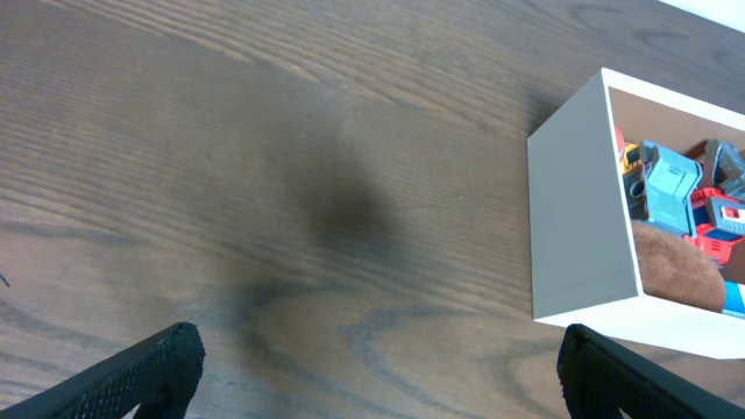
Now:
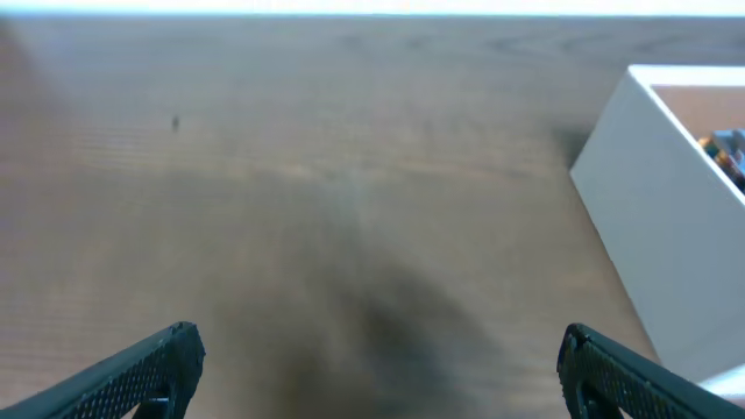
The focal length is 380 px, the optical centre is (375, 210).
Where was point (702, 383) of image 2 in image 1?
[552, 315]
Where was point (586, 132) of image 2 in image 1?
[554, 104]
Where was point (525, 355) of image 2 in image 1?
[443, 272]
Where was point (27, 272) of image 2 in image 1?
[21, 104]
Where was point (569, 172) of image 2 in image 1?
[527, 139]
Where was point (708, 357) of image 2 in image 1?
[562, 301]
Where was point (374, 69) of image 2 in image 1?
out of view
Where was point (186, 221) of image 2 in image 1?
[182, 93]
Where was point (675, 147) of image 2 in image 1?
[606, 149]
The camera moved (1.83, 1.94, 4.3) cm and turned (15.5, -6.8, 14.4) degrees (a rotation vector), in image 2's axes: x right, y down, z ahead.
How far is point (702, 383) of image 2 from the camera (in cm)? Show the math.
Same point in image 1: (552, 315)
Lens distortion: small
Without the rotation = (552, 315) rotated by (-15.5, 6.8, -14.4) degrees = (673, 384)
Shift in x = 673 − 702 = -29 px
Pixels from centre = 673 − 375 = 298 px
Depth = (focal length × move right − pixels from centre × move ahead) / shift = (380 × 1.83 − 298 × 4.3) / (-29) = (695.4 − 1281.4) / (-29) = -586 / (-29) = 20.2 cm
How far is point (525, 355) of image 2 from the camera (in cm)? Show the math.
Same point in image 1: (443, 272)
Lens distortion: small
Without the rotation = (443, 272) rotated by (-15.5, 6.8, -14.4) degrees = (527, 360)
Shift in y = 360 − 355 = 5 px, too small to triangulate
Depth by eye ≈ 22.8 cm
